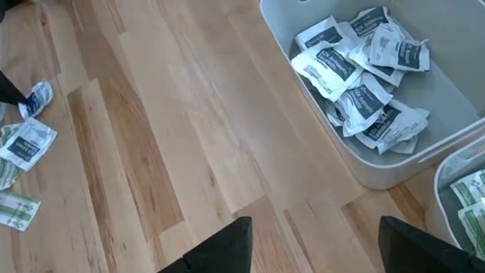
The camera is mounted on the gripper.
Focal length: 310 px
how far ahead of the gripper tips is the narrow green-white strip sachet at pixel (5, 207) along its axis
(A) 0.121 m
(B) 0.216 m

B

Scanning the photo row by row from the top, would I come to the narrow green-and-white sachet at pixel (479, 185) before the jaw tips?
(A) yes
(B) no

A

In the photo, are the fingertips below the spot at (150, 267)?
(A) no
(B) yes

A

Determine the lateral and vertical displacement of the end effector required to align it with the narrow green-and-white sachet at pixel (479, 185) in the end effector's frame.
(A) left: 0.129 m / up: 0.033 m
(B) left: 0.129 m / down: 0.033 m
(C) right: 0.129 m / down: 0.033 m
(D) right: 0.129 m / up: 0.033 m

C

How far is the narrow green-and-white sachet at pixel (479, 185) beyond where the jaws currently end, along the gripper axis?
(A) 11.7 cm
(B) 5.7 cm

A

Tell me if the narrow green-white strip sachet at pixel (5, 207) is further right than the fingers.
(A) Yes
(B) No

B

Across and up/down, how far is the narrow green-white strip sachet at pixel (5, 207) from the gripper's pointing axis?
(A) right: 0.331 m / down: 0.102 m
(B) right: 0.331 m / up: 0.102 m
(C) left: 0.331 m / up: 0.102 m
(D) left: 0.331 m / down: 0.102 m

D

